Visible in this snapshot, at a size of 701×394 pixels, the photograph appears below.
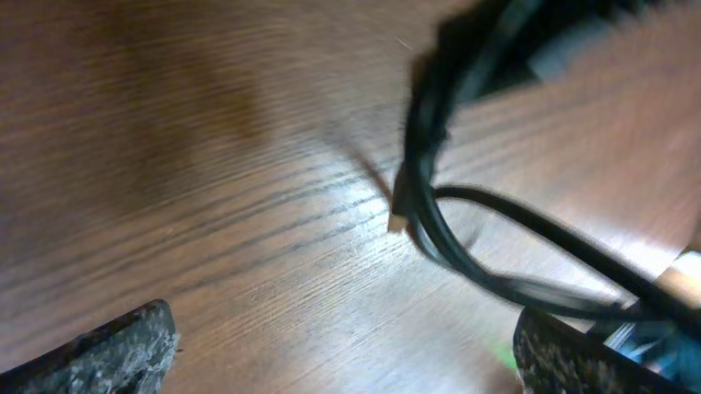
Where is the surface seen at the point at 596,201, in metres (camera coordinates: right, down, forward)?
(0.216, 0.004, 0.312)

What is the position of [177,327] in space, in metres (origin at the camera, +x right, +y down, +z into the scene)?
(-0.061, 0.046, 0.124)

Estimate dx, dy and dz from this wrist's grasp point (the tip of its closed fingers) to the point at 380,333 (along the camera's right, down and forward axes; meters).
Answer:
(0.017, 0.040, 0.097)

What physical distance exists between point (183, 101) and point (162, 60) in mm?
12

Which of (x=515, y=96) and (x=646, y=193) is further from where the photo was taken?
(x=646, y=193)

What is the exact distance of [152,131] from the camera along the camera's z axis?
0.100 meters

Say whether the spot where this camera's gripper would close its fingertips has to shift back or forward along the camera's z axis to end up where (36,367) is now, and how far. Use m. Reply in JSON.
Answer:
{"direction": "back", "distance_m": 0.035}

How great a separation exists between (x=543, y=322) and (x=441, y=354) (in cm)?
17.5

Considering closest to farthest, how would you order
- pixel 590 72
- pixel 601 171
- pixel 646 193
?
pixel 590 72 < pixel 601 171 < pixel 646 193

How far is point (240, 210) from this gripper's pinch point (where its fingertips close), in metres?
0.055

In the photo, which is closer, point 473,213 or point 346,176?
point 346,176

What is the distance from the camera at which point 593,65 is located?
0.752ft

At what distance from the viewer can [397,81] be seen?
14.3 cm

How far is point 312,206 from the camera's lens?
14.0cm

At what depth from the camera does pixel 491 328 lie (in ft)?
0.897

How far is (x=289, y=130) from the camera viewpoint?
0.124m

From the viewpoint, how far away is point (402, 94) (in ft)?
0.482

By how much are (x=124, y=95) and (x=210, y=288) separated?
0.225 ft

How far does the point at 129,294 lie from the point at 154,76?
0.067 m

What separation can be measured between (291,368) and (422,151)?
4.57 inches

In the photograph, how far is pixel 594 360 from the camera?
0.222 ft

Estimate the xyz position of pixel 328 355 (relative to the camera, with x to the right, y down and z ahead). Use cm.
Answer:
(-1.2, 7.7, 17.4)

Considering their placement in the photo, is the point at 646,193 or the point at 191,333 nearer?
the point at 191,333

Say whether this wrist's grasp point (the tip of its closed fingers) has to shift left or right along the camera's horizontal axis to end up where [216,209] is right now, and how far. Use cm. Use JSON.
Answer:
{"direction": "left", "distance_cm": 4.4}

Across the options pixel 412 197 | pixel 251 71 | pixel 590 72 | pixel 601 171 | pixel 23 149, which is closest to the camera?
pixel 23 149

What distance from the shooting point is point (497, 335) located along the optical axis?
285 millimetres

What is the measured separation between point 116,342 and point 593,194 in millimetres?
344
